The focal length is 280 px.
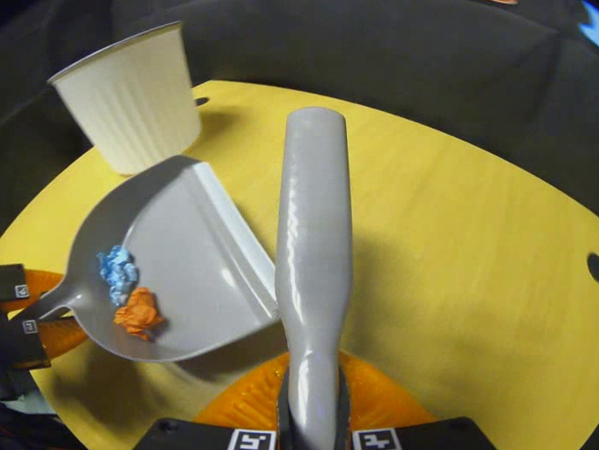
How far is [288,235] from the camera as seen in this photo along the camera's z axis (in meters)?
0.11

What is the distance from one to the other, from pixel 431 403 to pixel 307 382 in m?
0.15

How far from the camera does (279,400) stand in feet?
0.27

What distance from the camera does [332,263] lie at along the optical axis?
102 millimetres

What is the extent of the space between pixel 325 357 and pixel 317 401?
1.9 centimetres

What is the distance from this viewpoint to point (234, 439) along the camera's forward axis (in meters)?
0.06

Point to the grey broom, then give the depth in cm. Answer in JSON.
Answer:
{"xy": [313, 222], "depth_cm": 10.8}

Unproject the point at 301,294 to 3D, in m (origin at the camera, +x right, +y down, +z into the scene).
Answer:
(0.001, 0.028, 0.097)

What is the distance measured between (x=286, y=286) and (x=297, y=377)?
0.04 metres

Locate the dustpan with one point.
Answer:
(169, 264)

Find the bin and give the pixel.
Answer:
[131,97]

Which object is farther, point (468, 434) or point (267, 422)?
point (267, 422)

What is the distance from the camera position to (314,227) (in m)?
0.11

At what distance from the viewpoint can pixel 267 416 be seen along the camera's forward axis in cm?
7.3

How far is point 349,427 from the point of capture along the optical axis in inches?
2.57

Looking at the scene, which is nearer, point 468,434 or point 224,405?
point 468,434

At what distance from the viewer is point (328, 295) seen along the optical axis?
3.82 inches

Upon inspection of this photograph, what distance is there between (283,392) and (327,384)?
19 mm

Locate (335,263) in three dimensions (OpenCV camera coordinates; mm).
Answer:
(13, 16, 102)
